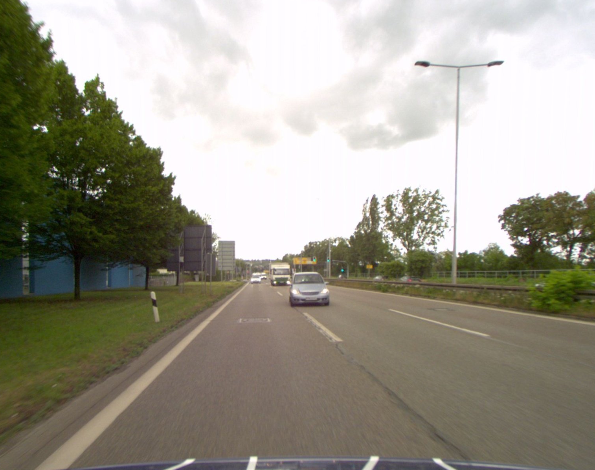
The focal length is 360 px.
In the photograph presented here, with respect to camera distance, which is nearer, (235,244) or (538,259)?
(538,259)

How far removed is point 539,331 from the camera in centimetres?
938

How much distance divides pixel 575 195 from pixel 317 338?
139ft

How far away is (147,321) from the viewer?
11584 millimetres

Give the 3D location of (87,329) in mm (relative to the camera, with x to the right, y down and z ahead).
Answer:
(-6297, 2782, 9693)

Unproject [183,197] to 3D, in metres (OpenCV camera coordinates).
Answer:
(-11.11, -3.54, 33.79)

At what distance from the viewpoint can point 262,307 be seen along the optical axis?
17000 millimetres

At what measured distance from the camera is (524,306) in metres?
13.2

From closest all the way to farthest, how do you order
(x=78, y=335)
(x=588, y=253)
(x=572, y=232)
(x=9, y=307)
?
(x=78, y=335) → (x=9, y=307) → (x=572, y=232) → (x=588, y=253)

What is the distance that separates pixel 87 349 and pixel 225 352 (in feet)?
10.2

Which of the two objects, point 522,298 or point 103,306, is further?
point 103,306

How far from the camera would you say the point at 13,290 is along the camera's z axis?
19.8m

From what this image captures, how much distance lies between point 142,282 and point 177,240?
26.2 meters

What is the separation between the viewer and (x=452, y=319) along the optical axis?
38.8ft

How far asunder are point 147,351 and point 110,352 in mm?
759

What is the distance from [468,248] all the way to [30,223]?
70.6m

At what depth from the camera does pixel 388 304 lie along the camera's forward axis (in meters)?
17.0

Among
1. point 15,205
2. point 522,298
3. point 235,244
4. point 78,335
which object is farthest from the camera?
point 235,244

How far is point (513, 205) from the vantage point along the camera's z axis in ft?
163

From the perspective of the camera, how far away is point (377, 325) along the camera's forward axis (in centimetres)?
1078

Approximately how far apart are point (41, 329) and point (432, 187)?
263 ft

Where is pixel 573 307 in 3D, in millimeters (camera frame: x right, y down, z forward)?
(8138, 2273, 11659)

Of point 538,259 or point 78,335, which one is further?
point 538,259
